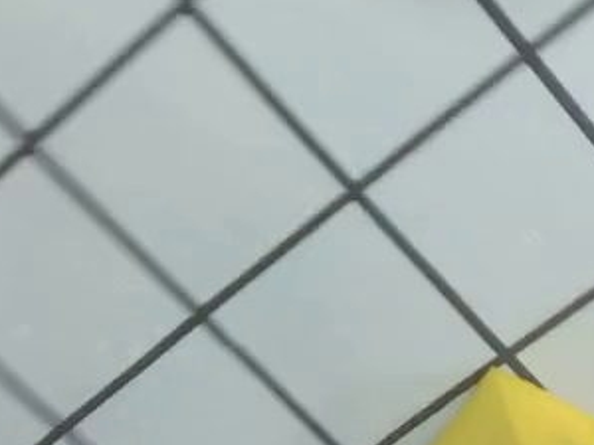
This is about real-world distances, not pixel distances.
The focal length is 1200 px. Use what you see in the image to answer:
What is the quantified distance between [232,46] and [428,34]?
0.035 m

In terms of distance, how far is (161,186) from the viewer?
22.9 centimetres

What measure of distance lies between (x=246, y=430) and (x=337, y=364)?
0.024m

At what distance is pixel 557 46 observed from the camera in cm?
21.9

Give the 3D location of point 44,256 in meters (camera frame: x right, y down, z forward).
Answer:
(-0.049, 0.007, 0.234)

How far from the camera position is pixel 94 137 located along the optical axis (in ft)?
0.742

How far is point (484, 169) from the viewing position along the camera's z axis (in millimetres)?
227

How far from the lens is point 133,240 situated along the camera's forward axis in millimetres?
233

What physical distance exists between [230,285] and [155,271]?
0.049 ft

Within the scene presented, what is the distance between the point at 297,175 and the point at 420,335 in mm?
41

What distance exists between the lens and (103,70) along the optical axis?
0.728ft

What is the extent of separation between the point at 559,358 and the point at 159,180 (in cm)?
8.6

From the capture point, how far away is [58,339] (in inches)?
9.46

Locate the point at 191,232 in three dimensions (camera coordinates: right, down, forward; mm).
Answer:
(-20, 2, 232)

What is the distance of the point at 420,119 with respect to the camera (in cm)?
22.4

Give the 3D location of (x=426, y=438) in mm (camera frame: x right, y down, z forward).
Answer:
(27, 45, 247)

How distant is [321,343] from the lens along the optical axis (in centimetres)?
24.0

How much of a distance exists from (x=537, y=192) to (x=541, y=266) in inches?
0.59
